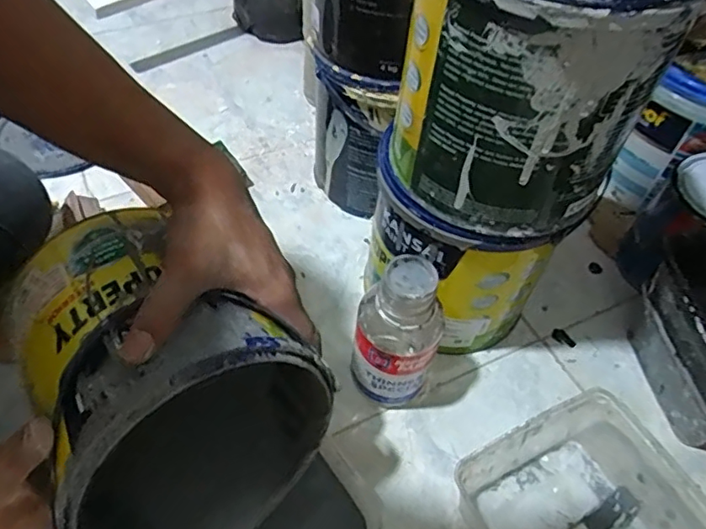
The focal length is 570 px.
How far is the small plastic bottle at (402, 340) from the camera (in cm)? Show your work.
Edges: (411, 256), (386, 407)
Actual size ≈ 13.6 cm
Apparent size = √((411 - 386)² + (407 - 256)²) = 153 px
Distance from the camera = focal length × actual size / apparent size = 570 × 13.6 / 153 = 50.7 cm
